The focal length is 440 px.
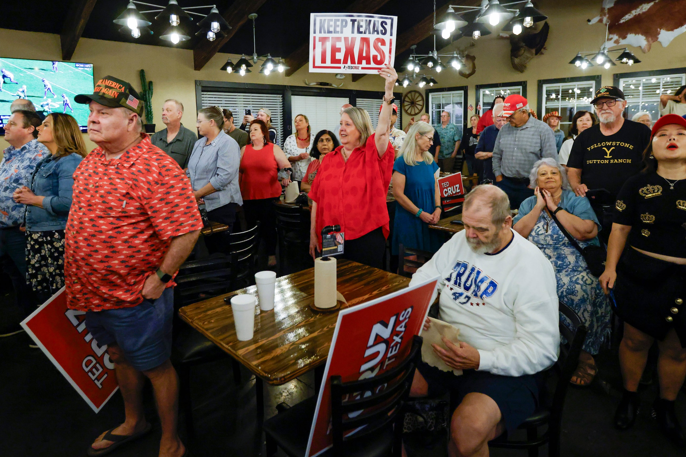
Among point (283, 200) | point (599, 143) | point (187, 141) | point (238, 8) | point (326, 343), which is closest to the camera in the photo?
point (326, 343)

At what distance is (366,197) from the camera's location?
2.64 metres

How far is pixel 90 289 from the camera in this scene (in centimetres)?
175

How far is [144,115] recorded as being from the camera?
24.2 feet

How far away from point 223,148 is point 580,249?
2714mm

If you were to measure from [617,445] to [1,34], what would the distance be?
786 centimetres

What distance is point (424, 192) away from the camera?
3478 mm

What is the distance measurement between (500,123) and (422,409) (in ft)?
14.1

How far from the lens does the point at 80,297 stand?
1.78 m

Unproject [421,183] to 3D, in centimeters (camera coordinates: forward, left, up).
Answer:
(346, -62, 35)

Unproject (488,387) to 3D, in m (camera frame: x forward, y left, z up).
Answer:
(1.61, -0.53, -0.58)

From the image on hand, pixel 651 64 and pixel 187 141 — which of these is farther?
pixel 651 64

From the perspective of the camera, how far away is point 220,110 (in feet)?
13.0

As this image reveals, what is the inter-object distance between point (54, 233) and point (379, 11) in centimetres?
697

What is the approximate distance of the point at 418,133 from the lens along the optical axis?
11.2 ft

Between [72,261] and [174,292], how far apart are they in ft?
2.03

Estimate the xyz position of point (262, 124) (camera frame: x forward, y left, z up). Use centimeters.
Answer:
(462, 85, 110)

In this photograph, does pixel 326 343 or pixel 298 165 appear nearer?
pixel 326 343

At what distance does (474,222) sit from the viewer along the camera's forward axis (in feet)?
5.62

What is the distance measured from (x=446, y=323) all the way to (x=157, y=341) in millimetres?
1195

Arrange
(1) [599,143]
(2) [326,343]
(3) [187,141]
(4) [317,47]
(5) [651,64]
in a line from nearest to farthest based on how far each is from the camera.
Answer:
1. (2) [326,343]
2. (4) [317,47]
3. (1) [599,143]
4. (3) [187,141]
5. (5) [651,64]

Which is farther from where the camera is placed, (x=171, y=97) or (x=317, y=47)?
(x=171, y=97)

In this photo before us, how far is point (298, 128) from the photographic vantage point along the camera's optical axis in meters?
5.44
